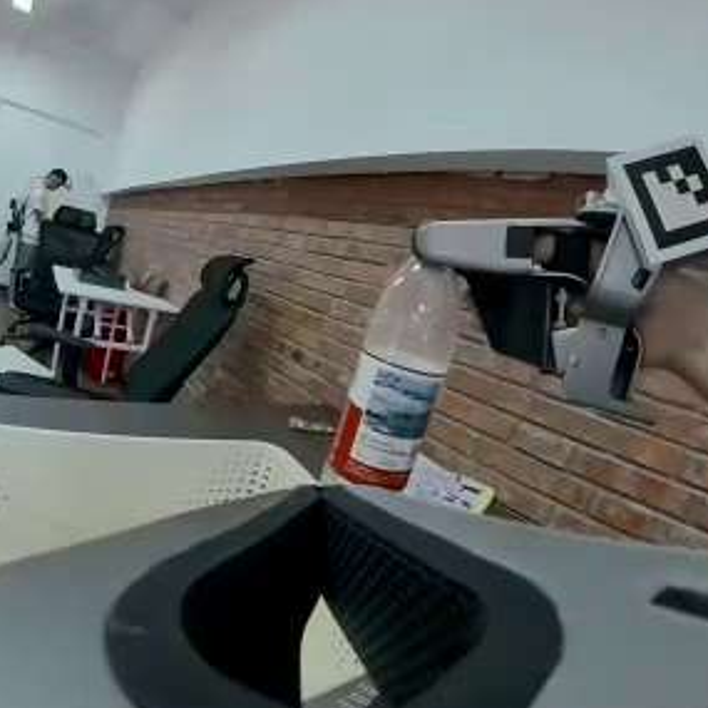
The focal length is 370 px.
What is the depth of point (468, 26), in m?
0.751
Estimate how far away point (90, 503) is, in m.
0.292
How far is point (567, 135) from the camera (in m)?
0.563
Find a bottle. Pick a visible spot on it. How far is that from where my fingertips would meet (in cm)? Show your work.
Where the fingertips would meet: at (335, 474), depth ~ 11.0 cm
Bottle: at (398, 381), depth ~ 25.0 cm
Ahead = object depth - fingertip depth = 25.0 - 11.0 = 14.0 cm
Right of the fingertips ~ 5.3 cm
Down from the fingertips ~ 0.1 cm
Distance = sqrt(ahead**2 + right**2 + down**2) = sqrt(14.0**2 + 5.3**2 + 0.1**2) = 15.0 cm
